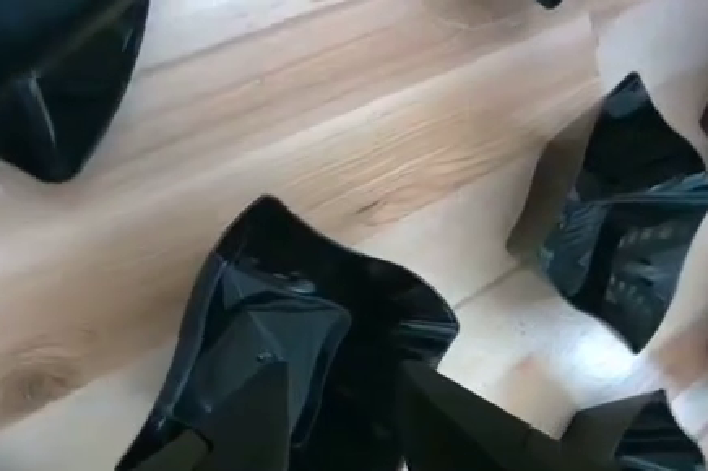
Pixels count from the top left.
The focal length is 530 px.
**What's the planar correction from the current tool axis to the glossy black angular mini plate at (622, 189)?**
Right by 120mm, then up by 25mm.

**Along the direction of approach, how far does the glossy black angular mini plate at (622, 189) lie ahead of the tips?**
117mm.

